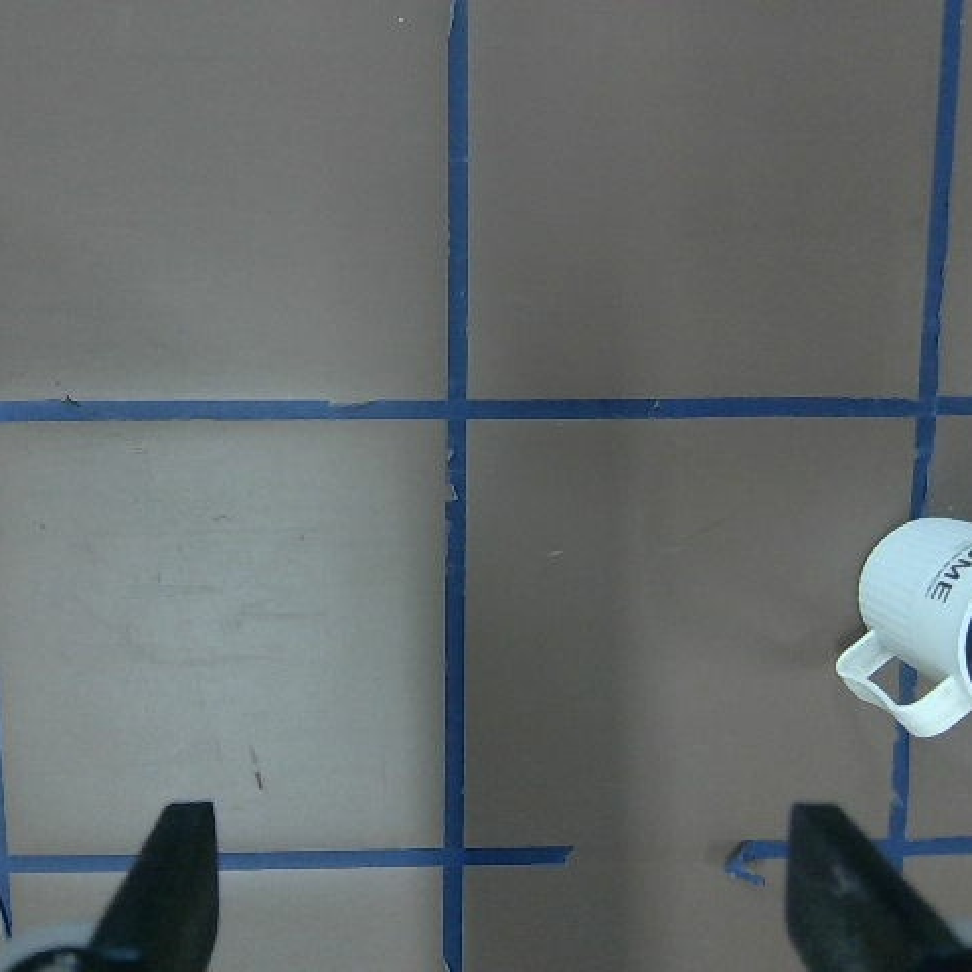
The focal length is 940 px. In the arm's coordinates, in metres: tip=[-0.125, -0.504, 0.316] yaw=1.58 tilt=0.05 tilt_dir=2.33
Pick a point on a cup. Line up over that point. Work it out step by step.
Cup: pixel (958, 598)
Going straight down, the gripper lands at: (429, 553)
Gap right in the picture ≈ 0.225 m
Gap up in the picture ≈ -0.013 m
Picture right, in the arm's axes = (cos(yaw), sin(yaw)) = (cos(1.58), sin(1.58)) = (-0.009, 1.000)
Picture up, in the arm's axes = (-sin(yaw), cos(yaw)) = (-1.000, -0.009)
Move = gap right × picture right + gap up × picture up = 0.225 × (-0.009, 1.000) + (-0.013) × (-1.000, -0.009) = (0.011, 0.225) m
Target = tip + move = (-0.125, -0.504) + (0.011, 0.225) = (-0.114, -0.279) m
Length of the move = √(0.011² + 0.225²) = 0.225 m
Already lined up (within 0.02 m)? 0.225 ≥ 0.02, so no
